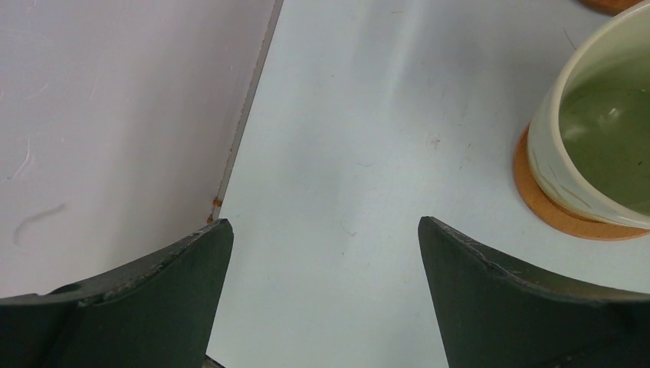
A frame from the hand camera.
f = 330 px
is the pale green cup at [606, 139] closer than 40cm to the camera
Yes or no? Yes
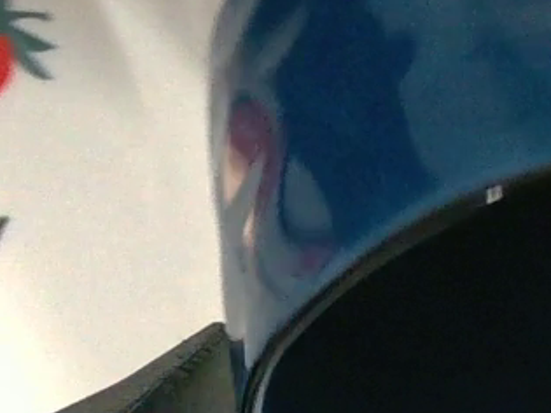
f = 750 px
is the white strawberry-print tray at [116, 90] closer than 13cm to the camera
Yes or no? No
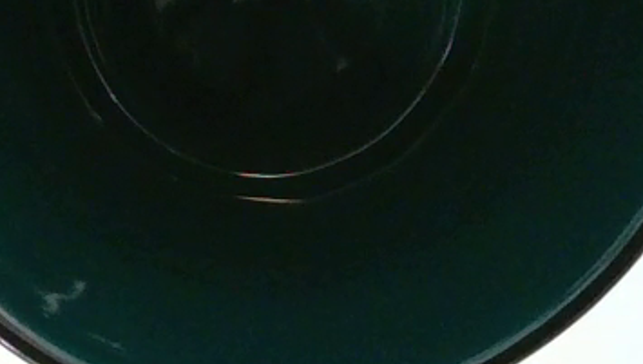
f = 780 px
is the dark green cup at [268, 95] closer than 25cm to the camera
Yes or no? Yes
